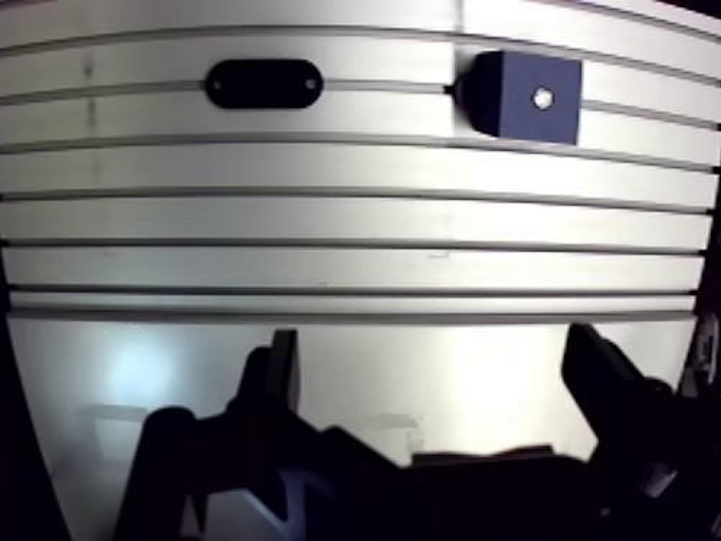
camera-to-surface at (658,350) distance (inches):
23.3
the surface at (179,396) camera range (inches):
21.9
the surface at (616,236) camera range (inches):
21.6
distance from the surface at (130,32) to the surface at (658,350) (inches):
26.4
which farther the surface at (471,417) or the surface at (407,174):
surface at (471,417)
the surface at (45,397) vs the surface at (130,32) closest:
surface at (130,32)
